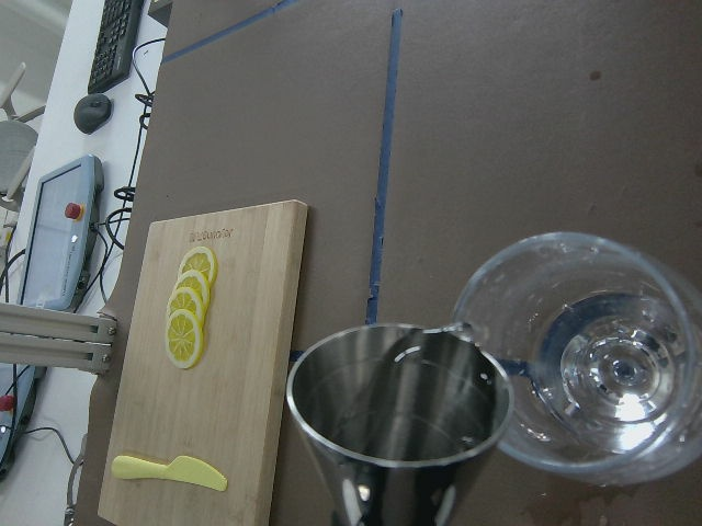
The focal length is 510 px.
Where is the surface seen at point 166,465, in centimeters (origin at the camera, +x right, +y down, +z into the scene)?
(-17.9, 19.3, 49.3)

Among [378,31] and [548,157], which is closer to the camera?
[548,157]

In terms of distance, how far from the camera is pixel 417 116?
431 mm

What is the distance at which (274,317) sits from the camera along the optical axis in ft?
1.491

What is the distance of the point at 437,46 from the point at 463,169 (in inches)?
4.80

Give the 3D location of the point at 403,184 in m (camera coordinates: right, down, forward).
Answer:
(0.043, -0.068, 0.424)

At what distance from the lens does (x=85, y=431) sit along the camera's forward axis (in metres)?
0.819

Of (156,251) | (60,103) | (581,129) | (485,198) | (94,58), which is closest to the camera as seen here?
(581,129)

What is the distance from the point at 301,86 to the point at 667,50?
33.2 centimetres

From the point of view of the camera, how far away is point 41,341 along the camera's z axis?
21.87 inches

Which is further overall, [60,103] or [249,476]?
[60,103]

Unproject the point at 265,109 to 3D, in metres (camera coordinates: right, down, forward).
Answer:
(-0.093, -0.171, 0.556)

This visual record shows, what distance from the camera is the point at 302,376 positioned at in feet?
0.626

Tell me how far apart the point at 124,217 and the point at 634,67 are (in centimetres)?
72.0

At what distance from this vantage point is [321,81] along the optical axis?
0.513 metres

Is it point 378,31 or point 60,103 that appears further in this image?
point 60,103

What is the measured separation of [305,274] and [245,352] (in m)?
0.090

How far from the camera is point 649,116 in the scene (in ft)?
1.053

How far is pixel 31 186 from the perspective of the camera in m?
1.199

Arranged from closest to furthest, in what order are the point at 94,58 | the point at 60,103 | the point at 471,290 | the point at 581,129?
the point at 471,290 < the point at 581,129 < the point at 94,58 < the point at 60,103

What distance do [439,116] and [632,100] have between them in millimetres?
142

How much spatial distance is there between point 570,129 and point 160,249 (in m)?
0.446

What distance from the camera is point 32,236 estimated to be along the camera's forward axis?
1043mm
